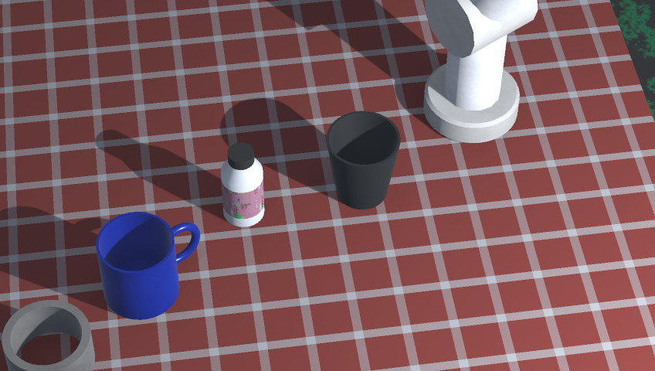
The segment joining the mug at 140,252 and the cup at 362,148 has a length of twenty-nine centimetres.
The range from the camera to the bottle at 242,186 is one hundred eighty-six centimetres.
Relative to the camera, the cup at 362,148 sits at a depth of one hundred ninety-four centimetres.
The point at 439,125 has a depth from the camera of two hundred centimetres.
